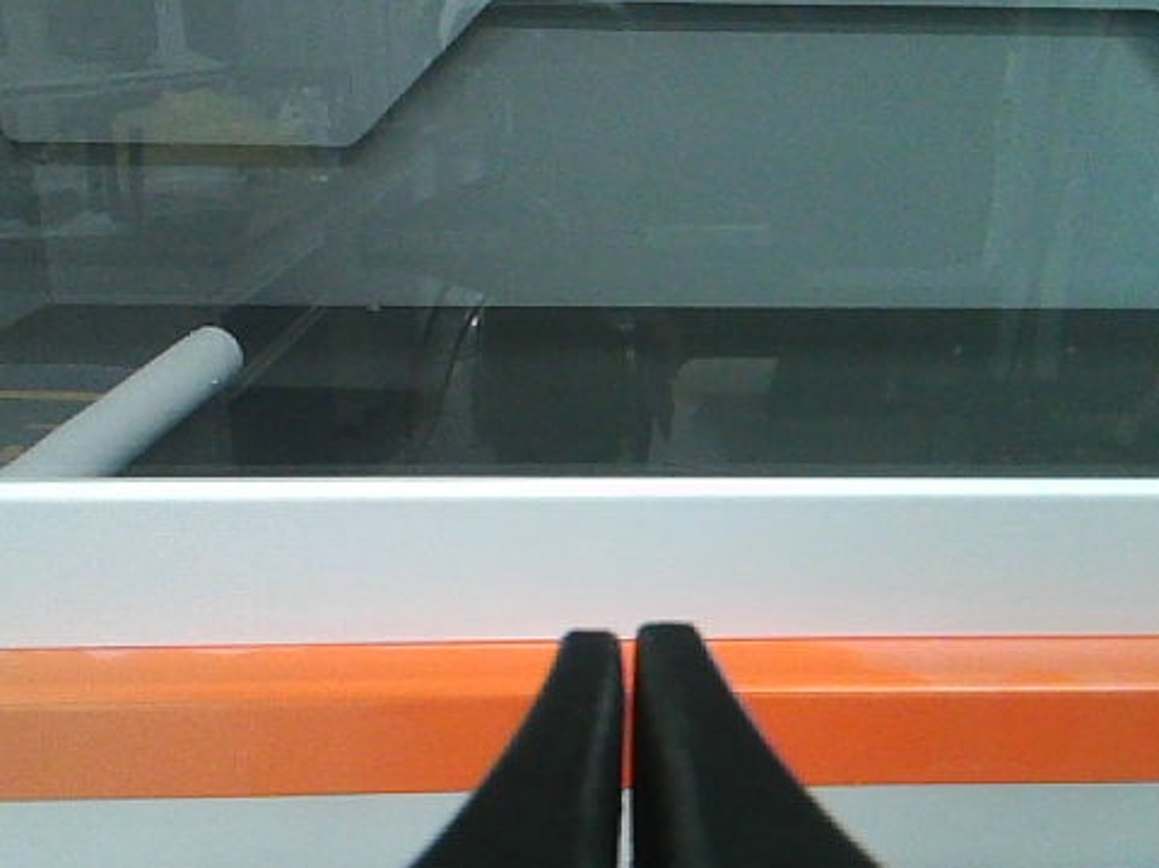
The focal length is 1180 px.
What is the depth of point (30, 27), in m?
0.877
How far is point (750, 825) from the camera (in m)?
0.080
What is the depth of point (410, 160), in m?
0.939
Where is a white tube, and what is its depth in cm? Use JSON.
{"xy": [169, 386], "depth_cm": 63.6}
